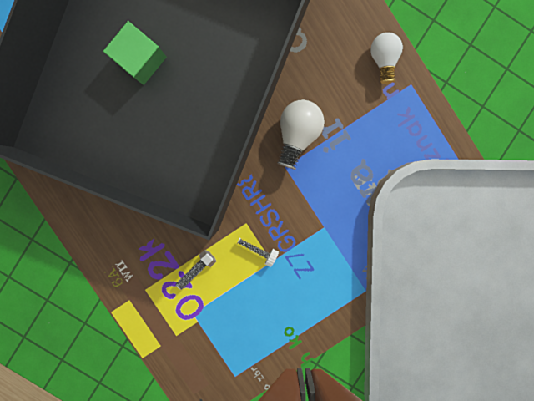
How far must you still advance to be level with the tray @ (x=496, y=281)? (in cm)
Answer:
25 cm more.
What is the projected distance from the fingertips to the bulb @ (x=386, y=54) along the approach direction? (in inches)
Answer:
9 in forward.
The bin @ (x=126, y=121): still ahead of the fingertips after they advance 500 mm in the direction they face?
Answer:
No.
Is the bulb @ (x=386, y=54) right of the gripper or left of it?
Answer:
Going by the photo, right.
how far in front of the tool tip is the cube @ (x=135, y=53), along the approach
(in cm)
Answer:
About 21 cm, forward only.
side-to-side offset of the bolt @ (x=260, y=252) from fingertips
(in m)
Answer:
Roughly 0.02 m left.
